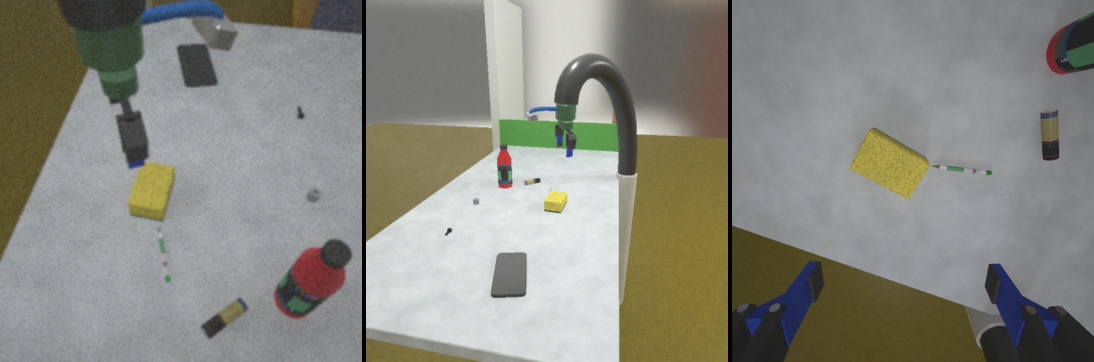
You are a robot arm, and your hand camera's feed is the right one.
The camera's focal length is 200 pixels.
The sponge @ <890, 163> has a depth from the camera of 26.7 centimetres.
When the pencil @ <963, 169> and the spot at pixel <935, 333> are compared by camera distance, the farther is the spot at pixel <935, 333>.
The camera depth at the battery @ <1049, 134> is 28.7 centimetres.
The spot at pixel <909, 51> sits 26.0 centimetres from the camera.
The front-to-back separation from the spot at pixel <848, 98> back to the spot at pixel <810, 240> is 7.1 centimetres.
